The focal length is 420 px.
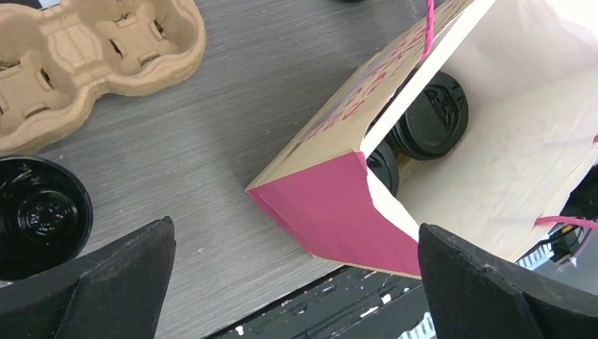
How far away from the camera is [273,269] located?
0.450 metres

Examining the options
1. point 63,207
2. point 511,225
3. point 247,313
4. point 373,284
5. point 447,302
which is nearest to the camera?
point 447,302

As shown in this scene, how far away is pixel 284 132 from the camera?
0.469m

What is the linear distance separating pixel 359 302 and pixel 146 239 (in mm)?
401

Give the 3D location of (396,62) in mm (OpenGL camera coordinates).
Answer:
(62, 68, -264)

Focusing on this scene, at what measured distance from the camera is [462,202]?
0.320 m

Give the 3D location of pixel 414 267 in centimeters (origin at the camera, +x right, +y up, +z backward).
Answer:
(7.1, -6.1, -25.4)

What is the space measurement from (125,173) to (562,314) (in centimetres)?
40.3

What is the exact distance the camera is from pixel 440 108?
0.400 metres

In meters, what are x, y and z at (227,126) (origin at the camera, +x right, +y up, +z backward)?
(-0.077, 0.046, -0.447)

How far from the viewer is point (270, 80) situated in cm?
46.9

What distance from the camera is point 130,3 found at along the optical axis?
0.379 m

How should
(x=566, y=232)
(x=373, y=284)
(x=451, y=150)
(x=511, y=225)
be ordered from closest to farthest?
(x=511, y=225), (x=451, y=150), (x=373, y=284), (x=566, y=232)

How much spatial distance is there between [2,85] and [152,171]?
143 millimetres

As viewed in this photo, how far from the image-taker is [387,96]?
207 millimetres

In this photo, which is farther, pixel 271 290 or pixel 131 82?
pixel 271 290

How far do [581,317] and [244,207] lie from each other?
39.7 centimetres

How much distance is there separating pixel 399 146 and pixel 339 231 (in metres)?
0.127

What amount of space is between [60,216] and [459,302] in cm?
36.1

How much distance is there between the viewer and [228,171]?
44.4 centimetres

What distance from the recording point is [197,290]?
16.58 inches

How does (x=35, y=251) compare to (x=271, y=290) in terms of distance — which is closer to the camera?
(x=35, y=251)
